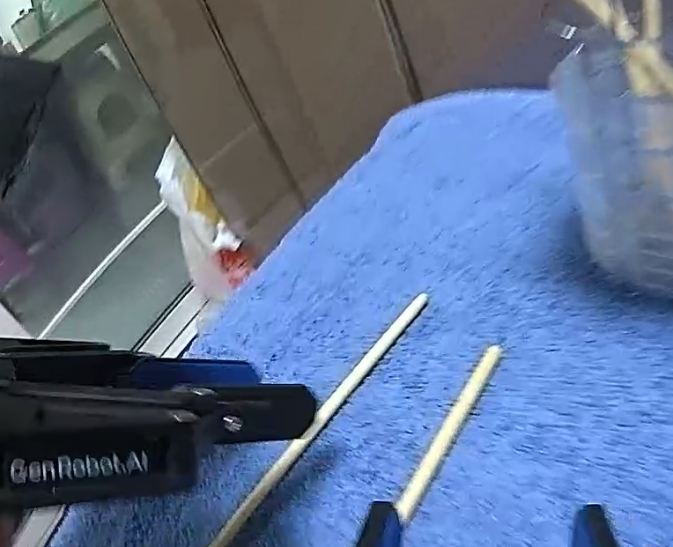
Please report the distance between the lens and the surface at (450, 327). 228mm
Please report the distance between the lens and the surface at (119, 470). 113mm
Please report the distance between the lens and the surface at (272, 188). 752mm
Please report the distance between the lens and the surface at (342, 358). 242mm
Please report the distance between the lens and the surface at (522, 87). 371mm
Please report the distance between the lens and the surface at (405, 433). 198mm
